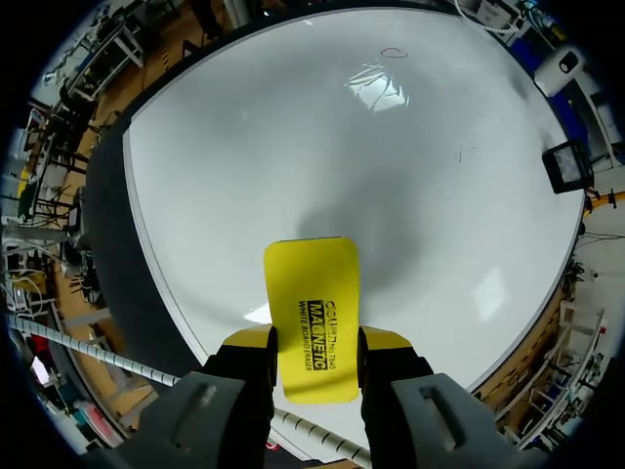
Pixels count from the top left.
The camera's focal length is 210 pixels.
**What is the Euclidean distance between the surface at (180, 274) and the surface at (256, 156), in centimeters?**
13.5

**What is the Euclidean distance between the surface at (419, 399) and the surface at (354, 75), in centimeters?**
26.1

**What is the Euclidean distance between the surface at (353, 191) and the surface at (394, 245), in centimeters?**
5.7

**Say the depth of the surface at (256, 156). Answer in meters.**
0.170

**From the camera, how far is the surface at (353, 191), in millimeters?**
167

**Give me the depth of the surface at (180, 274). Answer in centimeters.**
16.8

